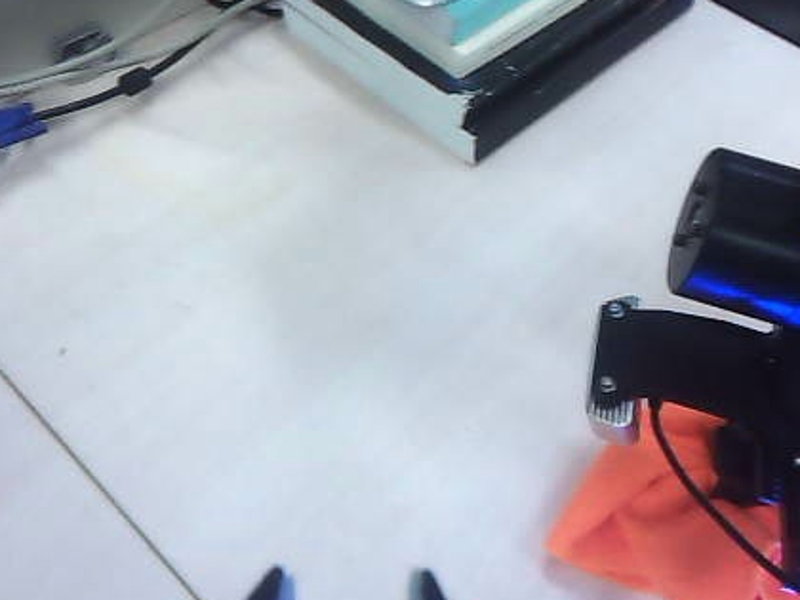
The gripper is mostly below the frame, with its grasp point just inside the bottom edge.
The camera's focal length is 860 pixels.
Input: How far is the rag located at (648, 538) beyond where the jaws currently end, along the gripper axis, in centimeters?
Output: Roughly 24.2 centimeters
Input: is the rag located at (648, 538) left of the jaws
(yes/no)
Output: No
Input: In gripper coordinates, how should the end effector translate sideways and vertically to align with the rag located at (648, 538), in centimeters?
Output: 11.3 centimeters right; 26.3 centimeters down
